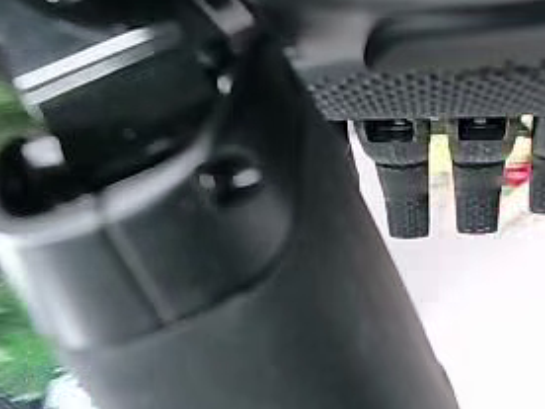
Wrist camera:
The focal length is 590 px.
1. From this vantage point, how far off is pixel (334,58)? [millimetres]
In camera coordinates, pixel (334,58) has a depth of 69 millimetres.
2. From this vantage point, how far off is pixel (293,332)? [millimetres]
In camera coordinates, pixel (293,332) has a depth of 62 millimetres.
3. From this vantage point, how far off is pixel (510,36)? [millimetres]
In camera coordinates, pixel (510,36) has a depth of 59 millimetres.
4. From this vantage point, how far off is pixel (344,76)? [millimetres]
In camera coordinates, pixel (344,76) has a depth of 74 millimetres.
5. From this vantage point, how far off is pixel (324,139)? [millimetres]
In camera coordinates, pixel (324,139) has a depth of 66 millimetres.
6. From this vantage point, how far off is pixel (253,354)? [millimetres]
In camera coordinates, pixel (253,354) has a depth of 62 millimetres.
